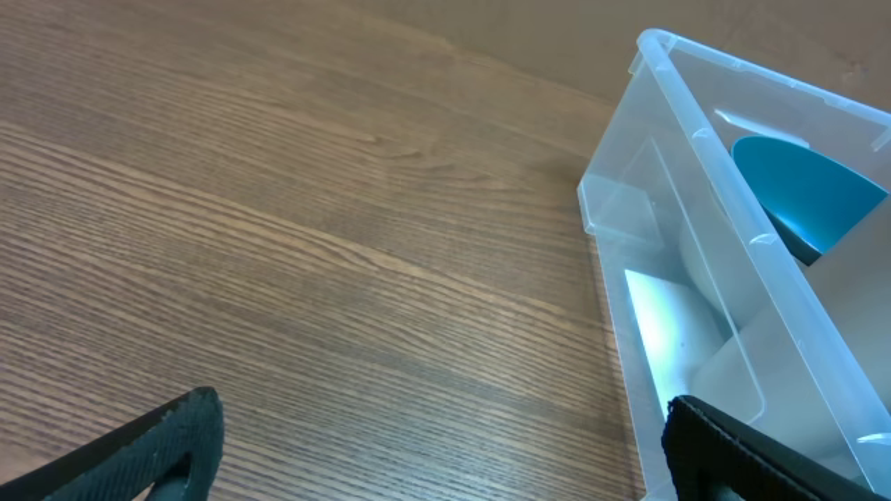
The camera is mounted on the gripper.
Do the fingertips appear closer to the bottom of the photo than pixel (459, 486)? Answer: no
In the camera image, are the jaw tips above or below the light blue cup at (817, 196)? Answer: below
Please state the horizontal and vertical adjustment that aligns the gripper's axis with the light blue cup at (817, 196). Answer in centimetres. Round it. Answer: right 30, down 5
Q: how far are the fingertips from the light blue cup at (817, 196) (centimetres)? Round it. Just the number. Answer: 41
